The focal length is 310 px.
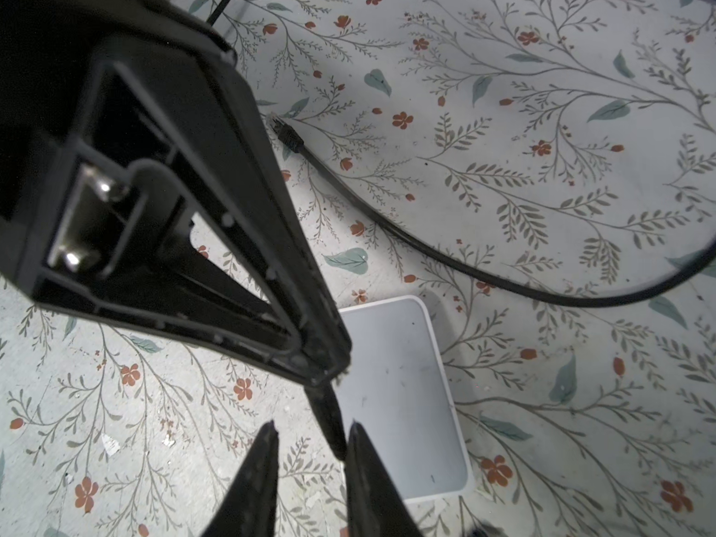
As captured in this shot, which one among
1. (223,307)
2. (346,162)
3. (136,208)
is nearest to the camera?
(136,208)

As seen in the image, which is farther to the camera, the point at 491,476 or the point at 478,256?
the point at 478,256

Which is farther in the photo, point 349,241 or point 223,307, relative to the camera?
point 349,241

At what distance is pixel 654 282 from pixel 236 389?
11.20 inches

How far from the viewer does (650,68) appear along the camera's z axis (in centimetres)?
28.2

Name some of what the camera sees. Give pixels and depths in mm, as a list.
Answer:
- tabletop [556,137]: 264 mm
- white switch [403,400]: 187 mm
- small black plug [289,136]: 256 mm

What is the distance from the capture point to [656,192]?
0.251 meters

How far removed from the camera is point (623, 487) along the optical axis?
7.82 inches

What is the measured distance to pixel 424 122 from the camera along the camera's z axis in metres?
0.269

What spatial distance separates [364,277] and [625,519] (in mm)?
188

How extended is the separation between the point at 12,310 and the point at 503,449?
0.381 m

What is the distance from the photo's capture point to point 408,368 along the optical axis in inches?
7.58

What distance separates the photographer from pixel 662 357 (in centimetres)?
21.9

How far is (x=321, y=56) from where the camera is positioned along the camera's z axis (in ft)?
0.959

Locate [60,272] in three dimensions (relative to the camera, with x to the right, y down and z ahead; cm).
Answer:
(-6.8, 0.1, 6.1)

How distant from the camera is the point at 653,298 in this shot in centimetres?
22.9

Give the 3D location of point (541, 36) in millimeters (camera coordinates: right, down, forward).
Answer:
(156, -190, 294)

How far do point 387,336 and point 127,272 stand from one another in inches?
5.92
